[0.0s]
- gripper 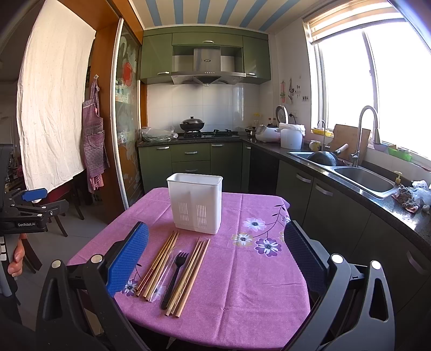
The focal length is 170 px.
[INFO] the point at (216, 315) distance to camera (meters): 0.226
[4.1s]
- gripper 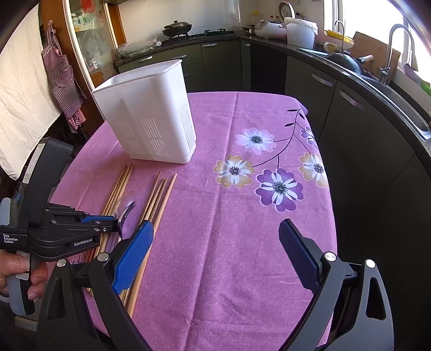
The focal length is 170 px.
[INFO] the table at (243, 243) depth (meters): 0.188
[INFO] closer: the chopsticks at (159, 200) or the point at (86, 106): chopsticks at (159, 200)
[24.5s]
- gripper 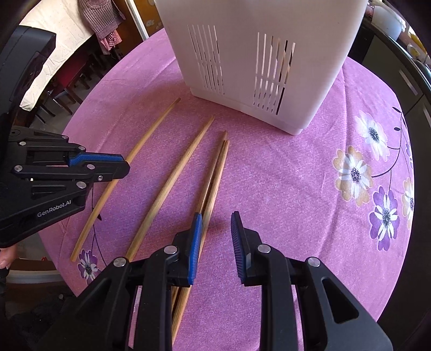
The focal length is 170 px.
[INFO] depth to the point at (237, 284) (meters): 0.117
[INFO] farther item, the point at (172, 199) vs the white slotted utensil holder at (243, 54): point at (172, 199)
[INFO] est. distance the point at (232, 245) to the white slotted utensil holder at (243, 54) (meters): 0.146
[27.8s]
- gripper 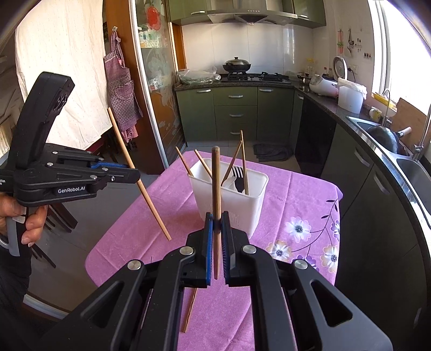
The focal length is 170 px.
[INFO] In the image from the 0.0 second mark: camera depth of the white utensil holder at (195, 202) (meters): 0.431
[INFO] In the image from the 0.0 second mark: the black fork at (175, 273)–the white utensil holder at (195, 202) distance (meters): 0.188
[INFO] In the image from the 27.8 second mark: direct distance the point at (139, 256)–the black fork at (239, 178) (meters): 0.301
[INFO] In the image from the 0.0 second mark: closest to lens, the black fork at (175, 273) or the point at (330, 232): black fork at (175, 273)
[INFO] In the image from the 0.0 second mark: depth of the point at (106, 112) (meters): 1.155
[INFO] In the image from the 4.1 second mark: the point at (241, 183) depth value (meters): 0.241
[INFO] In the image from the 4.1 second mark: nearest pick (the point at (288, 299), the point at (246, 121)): point at (288, 299)
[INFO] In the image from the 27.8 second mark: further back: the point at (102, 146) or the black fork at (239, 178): point at (102, 146)
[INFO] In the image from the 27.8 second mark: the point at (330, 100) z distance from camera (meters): 1.007
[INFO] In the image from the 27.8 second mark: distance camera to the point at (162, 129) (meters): 1.456
